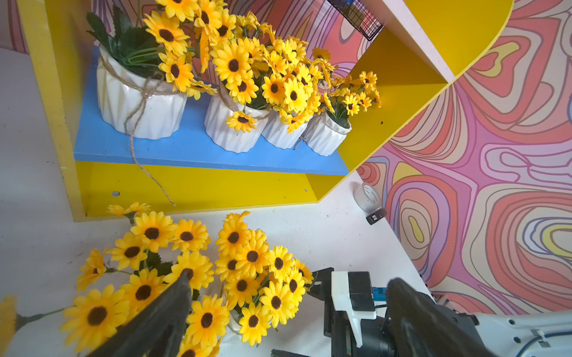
The spot at (503, 135) has a depth from the camera of 59 centimeters.
Taking depth into account, the spot at (102, 182) and the spot at (420, 313) are 42 centimeters apart.
From where the picture was taken, the spot at (102, 182) is about 32 centimeters away.
Relative to the camera, the spot at (174, 313) sits at a depth of 8 centimeters.
The 3D distance between the spot at (225, 56) and the spot at (203, 88) comes to 5 centimeters.
